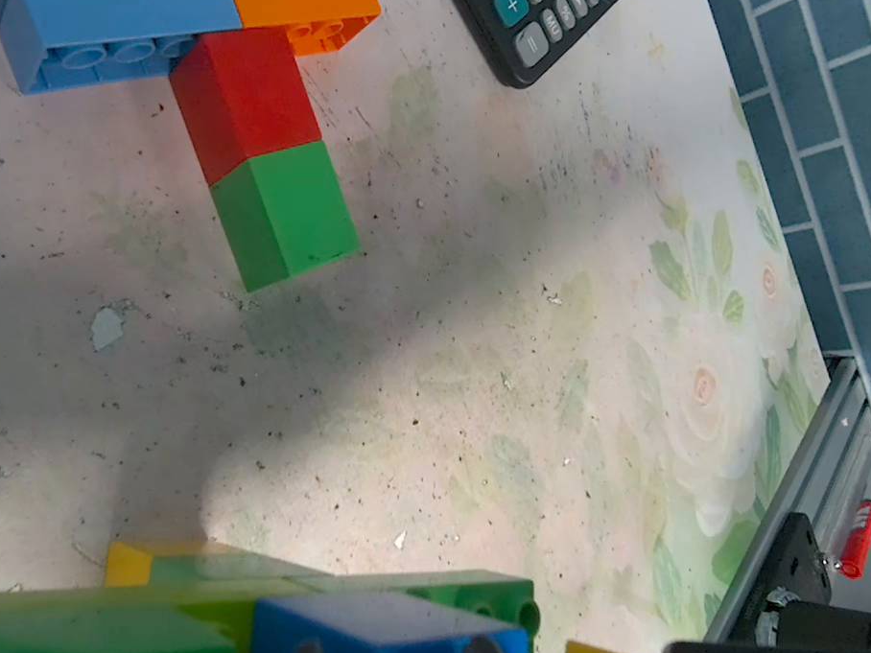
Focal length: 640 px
Prompt: 2 cm of clearance, enough for the lime brick at column 291, row 232?
Response: no

